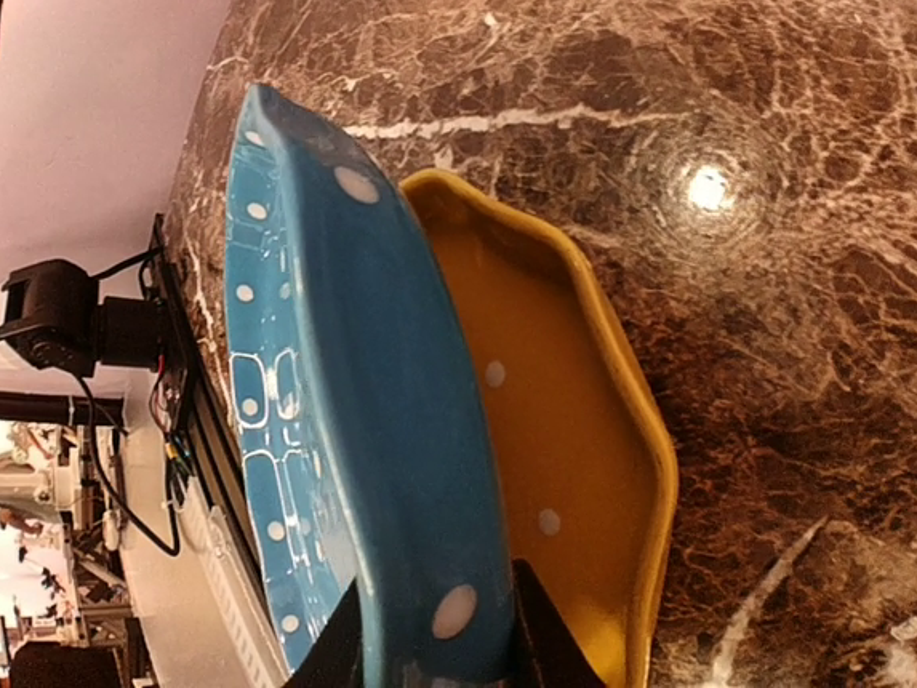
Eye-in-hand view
How far from the tips of my gripper is the marble, in centimetres? Digits only. -> 12.0
To get my fingers lined up with the yellow plate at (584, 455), which way and how far do I move sideways, in centimetres? -> 3.3 to the right
